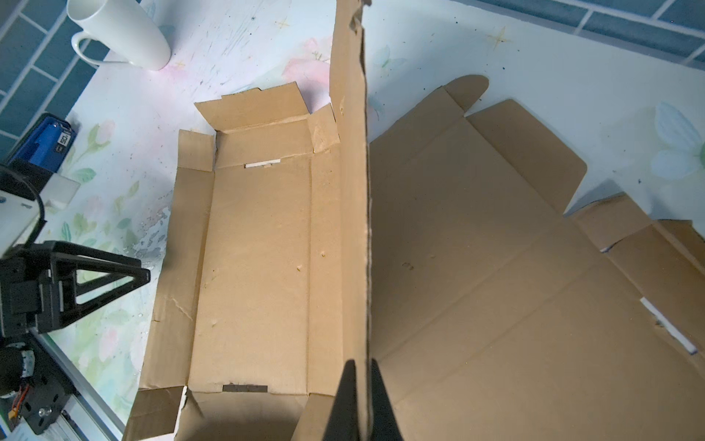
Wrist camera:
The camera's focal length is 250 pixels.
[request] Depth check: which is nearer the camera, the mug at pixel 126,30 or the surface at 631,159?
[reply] The surface at 631,159.
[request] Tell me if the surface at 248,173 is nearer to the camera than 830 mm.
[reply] Yes.
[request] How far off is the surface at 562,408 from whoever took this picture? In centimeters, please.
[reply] 24.7 cm.
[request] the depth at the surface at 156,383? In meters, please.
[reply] 0.283 m.
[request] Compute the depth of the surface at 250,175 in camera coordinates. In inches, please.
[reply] 14.1 in.
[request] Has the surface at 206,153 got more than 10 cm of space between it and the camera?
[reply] Yes.
